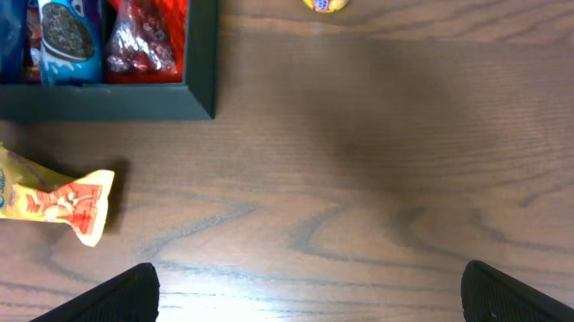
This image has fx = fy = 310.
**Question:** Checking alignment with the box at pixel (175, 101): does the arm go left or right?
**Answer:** Should be left.

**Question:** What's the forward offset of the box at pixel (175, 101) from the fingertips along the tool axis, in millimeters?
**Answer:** 185 mm from the fingertips.

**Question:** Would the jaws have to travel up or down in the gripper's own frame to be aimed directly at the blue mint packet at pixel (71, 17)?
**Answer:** In the gripper's own frame, the vertical direction toward the blue mint packet at pixel (71, 17) is up.

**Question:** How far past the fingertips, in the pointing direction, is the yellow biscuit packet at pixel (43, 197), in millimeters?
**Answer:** 151 mm more.

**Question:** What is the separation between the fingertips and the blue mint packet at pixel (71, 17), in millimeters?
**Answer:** My estimate: 284 mm.

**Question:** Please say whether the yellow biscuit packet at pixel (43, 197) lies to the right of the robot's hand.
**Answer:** no

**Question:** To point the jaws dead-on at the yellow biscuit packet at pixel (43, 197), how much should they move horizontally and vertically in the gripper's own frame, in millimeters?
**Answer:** Move the gripper 217 mm left and 54 mm down.

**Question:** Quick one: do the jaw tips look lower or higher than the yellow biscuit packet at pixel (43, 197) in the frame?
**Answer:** The jaw tips are lower in the frame.

